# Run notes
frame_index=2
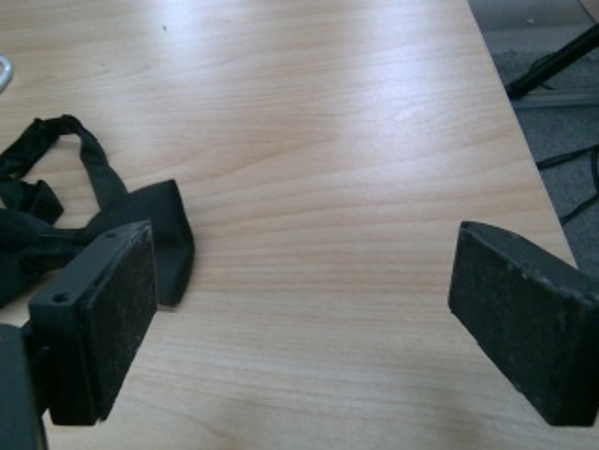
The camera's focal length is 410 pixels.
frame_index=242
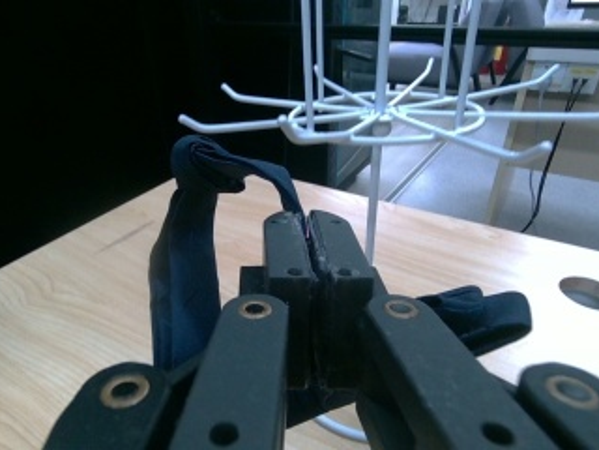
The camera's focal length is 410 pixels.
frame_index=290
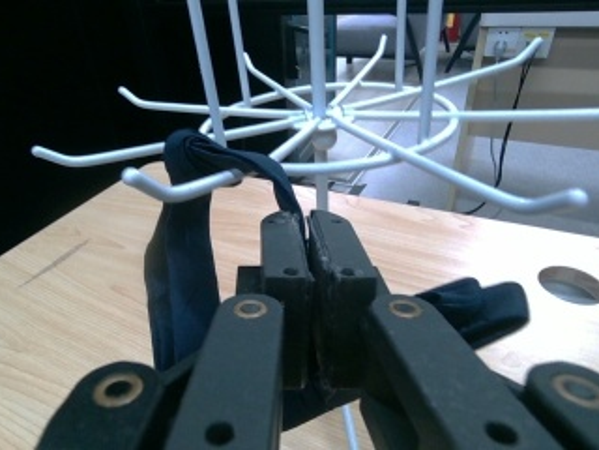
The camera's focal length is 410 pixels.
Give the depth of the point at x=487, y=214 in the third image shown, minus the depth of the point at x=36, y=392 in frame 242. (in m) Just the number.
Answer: 1.268
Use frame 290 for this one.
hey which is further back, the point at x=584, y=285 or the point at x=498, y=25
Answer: point at x=498, y=25
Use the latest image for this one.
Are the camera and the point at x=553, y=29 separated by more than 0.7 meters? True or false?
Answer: true
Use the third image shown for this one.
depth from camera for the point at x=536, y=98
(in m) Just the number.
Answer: 1.272
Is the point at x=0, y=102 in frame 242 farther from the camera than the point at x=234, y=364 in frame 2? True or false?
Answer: true
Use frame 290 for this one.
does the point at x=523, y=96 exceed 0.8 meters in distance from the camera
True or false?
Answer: true
